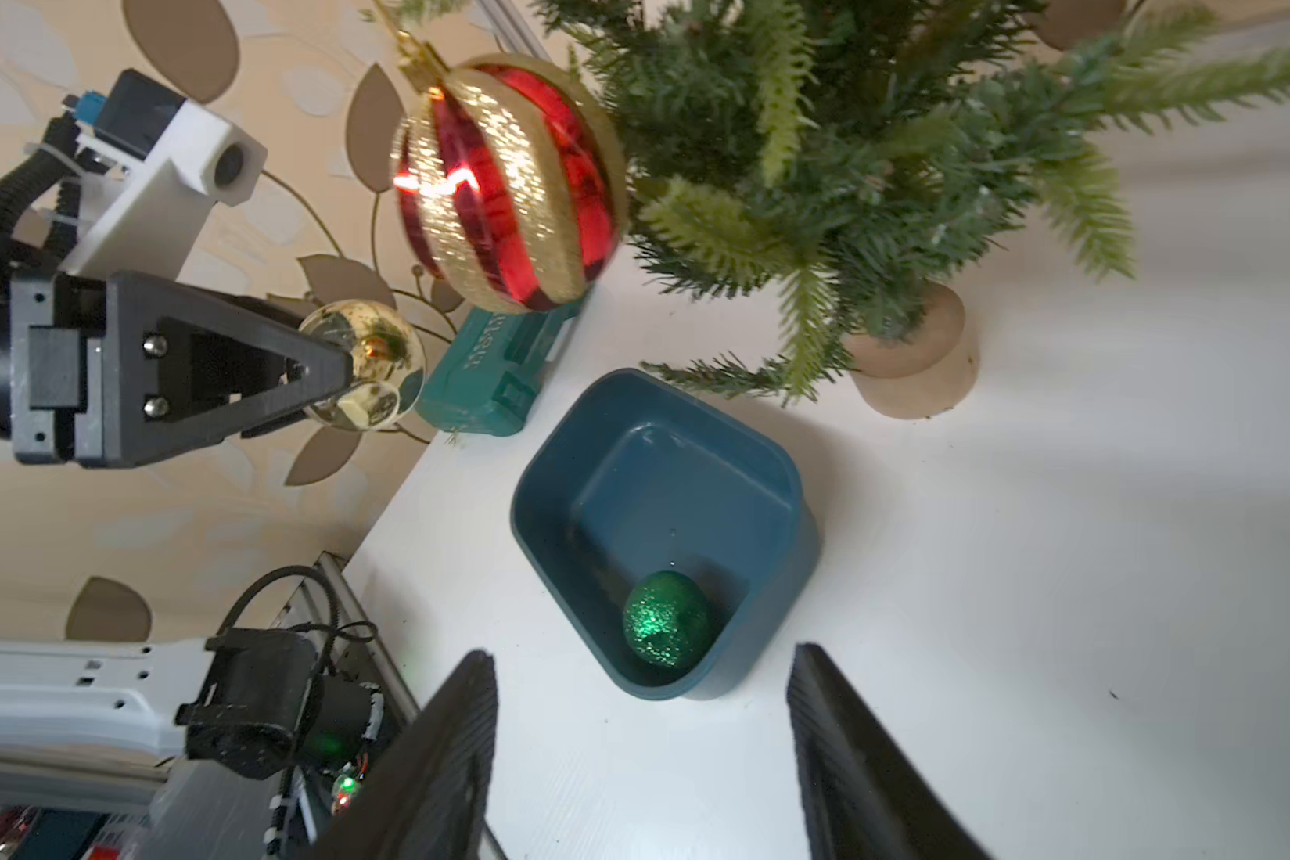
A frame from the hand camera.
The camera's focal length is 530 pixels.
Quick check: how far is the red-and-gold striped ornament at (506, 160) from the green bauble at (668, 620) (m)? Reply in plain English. The direct distance between the red-and-gold striped ornament at (506, 160) and the green bauble at (668, 620) works out to 0.27 meters.
